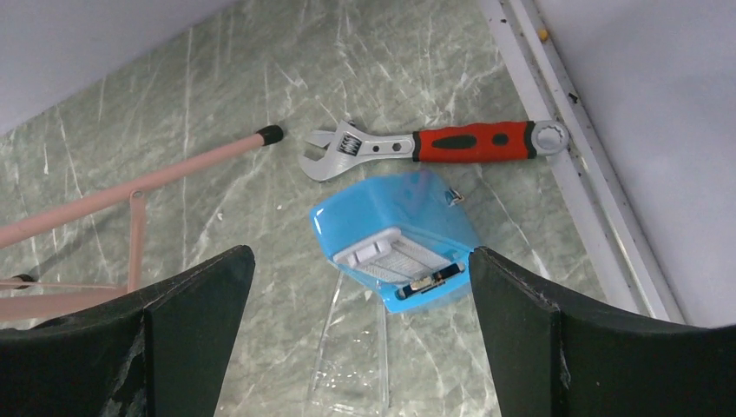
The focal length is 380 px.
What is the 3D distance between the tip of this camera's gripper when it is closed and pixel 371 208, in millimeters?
25

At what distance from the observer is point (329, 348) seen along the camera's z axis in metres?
0.367

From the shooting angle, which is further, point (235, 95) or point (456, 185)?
point (235, 95)

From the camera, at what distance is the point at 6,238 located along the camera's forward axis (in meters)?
0.263

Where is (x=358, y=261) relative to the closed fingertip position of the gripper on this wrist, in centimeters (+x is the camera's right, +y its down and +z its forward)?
(-0.1, 0.6, 2.0)

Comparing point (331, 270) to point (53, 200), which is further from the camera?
point (53, 200)

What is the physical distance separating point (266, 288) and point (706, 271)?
1.220 feet

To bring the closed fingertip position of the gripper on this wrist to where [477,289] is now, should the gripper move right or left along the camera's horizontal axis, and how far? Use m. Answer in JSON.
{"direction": "right", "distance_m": 0.043}

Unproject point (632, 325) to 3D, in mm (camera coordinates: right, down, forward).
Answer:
(47, 22, 68)

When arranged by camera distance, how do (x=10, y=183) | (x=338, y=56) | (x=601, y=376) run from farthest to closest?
(x=10, y=183)
(x=338, y=56)
(x=601, y=376)

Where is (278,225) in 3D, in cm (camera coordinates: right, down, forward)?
(-10.3, 2.0, 40.3)

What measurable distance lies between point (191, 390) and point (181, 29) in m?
0.516

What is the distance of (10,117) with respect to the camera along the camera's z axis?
21.27 inches

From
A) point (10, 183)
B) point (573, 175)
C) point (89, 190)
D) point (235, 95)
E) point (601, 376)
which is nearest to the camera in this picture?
point (601, 376)

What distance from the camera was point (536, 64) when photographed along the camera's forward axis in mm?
351

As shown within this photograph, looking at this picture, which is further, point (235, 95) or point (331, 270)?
point (235, 95)

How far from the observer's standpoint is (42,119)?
0.540 m

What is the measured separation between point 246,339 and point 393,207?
11.88 inches

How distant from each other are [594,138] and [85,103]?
63.6 cm

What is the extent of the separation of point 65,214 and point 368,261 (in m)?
0.250

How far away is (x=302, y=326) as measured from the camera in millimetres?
379

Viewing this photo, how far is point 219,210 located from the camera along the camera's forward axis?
1.405 feet

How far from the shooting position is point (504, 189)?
0.341m

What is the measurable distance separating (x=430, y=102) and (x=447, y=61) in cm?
4.5

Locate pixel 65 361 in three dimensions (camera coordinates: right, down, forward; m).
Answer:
(-0.050, 0.025, 0.061)

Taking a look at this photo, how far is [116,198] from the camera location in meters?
0.301

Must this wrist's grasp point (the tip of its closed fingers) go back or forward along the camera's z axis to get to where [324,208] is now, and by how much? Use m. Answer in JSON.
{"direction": "forward", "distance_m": 0.024}
